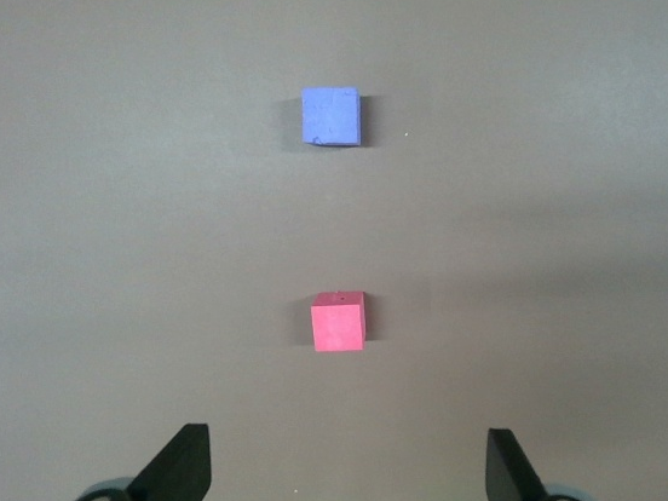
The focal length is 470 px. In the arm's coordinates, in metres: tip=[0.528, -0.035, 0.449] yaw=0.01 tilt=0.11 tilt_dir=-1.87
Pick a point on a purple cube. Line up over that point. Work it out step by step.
Purple cube: at (329, 116)
Going straight down, the gripper lands at: (382, 258)
Error right in the picture: about -0.052 m
Error up in the picture: about 0.170 m
Picture right, in the arm's axes = (cos(yaw), sin(yaw)) = (cos(0.01), sin(0.01)) = (1.000, 0.010)
Picture up, in the arm's axes = (-sin(yaw), cos(yaw)) = (-0.010, 1.000)
Move = error right * picture right + error up * picture up = -0.052 * (1.000, 0.010) + 0.170 * (-0.010, 1.000) = (-0.054, 0.169) m
New position = tip + move = (0.528, -0.035) + (-0.054, 0.169) = (0.474, 0.134) m
Distance to move = sqrt((-0.054)^2 + 0.169^2) = 0.177 m
Lined up before the move (within 0.02 m)? 0.177 >= 0.02, so no
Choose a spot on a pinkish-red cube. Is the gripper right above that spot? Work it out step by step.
Pinkish-red cube: at (337, 322)
Going straight down, the gripper lands at: (382, 258)
Error right in the picture: about -0.055 m
Error up in the picture: about -0.069 m
Picture right, in the arm's axes = (cos(yaw), sin(yaw)) = (cos(0.01), sin(0.01)) = (1.000, 0.010)
Picture up, in the arm's axes = (-sin(yaw), cos(yaw)) = (-0.010, 1.000)
Move = error right * picture right + error up * picture up = -0.055 * (1.000, 0.010) + (-0.069) * (-0.010, 1.000) = (-0.054, -0.070) m
New position = tip + move = (0.528, -0.035) + (-0.054, -0.070) = (0.474, -0.105) m
Distance to move = sqrt((-0.054)^2 + (-0.070)^2) = 0.088 m
Lined up (within 0.02 m)? 0.088 >= 0.02, so no
